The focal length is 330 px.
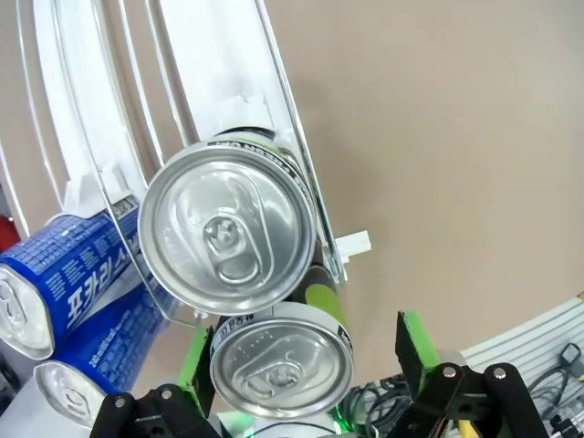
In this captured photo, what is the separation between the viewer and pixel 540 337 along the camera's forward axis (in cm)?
49.4

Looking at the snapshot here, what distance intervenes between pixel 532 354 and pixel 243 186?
2.234ft

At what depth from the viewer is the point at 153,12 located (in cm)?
18.6

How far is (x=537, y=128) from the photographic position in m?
0.231

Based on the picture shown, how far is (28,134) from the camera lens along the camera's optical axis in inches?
8.19

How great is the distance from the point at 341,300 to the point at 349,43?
0.204m

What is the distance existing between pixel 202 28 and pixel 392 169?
174 mm

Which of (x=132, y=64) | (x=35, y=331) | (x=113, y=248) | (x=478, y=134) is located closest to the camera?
(x=35, y=331)

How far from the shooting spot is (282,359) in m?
0.114

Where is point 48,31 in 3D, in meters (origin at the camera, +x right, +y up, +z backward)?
(-0.207, 0.169, -0.177)

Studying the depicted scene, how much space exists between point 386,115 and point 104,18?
231 mm

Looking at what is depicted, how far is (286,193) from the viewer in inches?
3.63

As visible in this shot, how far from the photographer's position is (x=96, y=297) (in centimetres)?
15.7

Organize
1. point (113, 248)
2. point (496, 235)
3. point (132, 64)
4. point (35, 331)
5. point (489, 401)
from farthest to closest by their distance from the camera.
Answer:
point (496, 235) → point (132, 64) → point (113, 248) → point (35, 331) → point (489, 401)

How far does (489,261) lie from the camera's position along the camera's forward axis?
272 millimetres

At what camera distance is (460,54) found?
209mm

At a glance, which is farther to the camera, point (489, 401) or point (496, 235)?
point (496, 235)

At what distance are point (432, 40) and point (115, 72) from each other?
240 mm

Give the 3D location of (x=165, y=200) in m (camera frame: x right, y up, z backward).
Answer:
(-0.039, 0.010, -0.091)

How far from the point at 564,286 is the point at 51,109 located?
0.541m

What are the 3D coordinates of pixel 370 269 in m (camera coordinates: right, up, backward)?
(0.059, -0.028, -0.266)

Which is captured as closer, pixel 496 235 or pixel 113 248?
pixel 113 248

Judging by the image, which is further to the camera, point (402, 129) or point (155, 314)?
point (402, 129)
